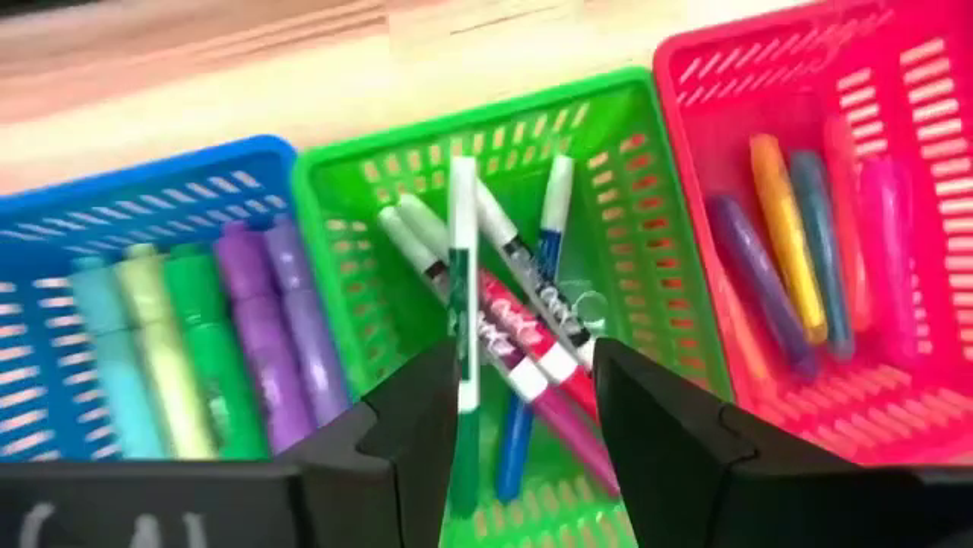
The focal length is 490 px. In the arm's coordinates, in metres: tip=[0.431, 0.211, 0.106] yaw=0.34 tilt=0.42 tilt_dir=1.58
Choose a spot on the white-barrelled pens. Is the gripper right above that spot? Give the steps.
White-barrelled pens: pixel (502, 289)
Where the gripper would land: (491, 339)
Error right in the image ≈ 0.003 m
Error up in the image ≈ 0.018 m
Image right, in the arm's axes = (cos(yaw), sin(yaw)) = (cos(0.34), sin(0.34)) = (0.943, 0.333)
Image up, in the arm's axes = (-sin(yaw), cos(yaw)) = (-0.333, 0.943)
Move = error right × image right + error up × image up = 0.003 × (0.943, 0.333) + 0.018 × (-0.333, 0.943) = (-0.003, 0.018) m
New position = tip + move = (0.431, 0.211) + (-0.003, 0.018) = (0.428, 0.229) m
Length of the move = √((-0.003)² + 0.018²) = 0.018 m
Lined up (within 0.02 m)? 0.018 < 0.02, so yes
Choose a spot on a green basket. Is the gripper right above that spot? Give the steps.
Green basket: pixel (487, 198)
Where the gripper would land: (491, 339)
Error right in the image ≈ -0.003 m
Error up in the image ≈ 0.050 m
Image right, in the arm's axes = (cos(yaw), sin(yaw)) = (cos(0.34), sin(0.34)) = (0.943, 0.333)
Image up, in the arm's axes = (-sin(yaw), cos(yaw)) = (-0.333, 0.943)
Move = error right × image right + error up × image up = -0.003 × (0.943, 0.333) + 0.050 × (-0.333, 0.943) = (-0.019, 0.046) m
New position = tip + move = (0.431, 0.211) + (-0.019, 0.046) = (0.412, 0.257) m
Length of the move = √((-0.019)² + 0.046²) = 0.050 m
Lined up (within 0.02 m)? 0.050 ≥ 0.02, so no
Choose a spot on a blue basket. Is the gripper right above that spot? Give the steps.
Blue basket: pixel (91, 198)
Where the gripper would land: (491, 339)
Error right in the image ≈ -0.118 m
Error up in the image ≈ 0.044 m
Image right, in the arm's axes = (cos(yaw), sin(yaw)) = (cos(0.34), sin(0.34)) = (0.943, 0.333)
Image up, in the arm's axes = (-sin(yaw), cos(yaw)) = (-0.333, 0.943)
Move = error right × image right + error up × image up = -0.118 × (0.943, 0.333) + 0.044 × (-0.333, 0.943) = (-0.126, 0.002) m
New position = tip + move = (0.431, 0.211) + (-0.126, 0.002) = (0.305, 0.213) m
Length of the move = √((-0.126)² + 0.002²) = 0.126 m
Lined up (within 0.02 m)? 0.126 ≥ 0.02, so no
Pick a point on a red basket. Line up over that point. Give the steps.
Red basket: pixel (730, 92)
Where the gripper would land: (491, 339)
Error right in the image ≈ 0.094 m
Error up in the image ≈ 0.095 m
Image right, in the arm's axes = (cos(yaw), sin(yaw)) = (cos(0.34), sin(0.34)) = (0.943, 0.333)
Image up, in the arm's axes = (-sin(yaw), cos(yaw)) = (-0.333, 0.943)
Move = error right × image right + error up × image up = 0.094 × (0.943, 0.333) + 0.095 × (-0.333, 0.943) = (0.057, 0.121) m
New position = tip + move = (0.431, 0.211) + (0.057, 0.121) = (0.488, 0.332) m
Length of the move = √(0.057² + 0.121²) = 0.134 m
Lined up before the move (within 0.02 m)? 0.134 ≥ 0.02, so no
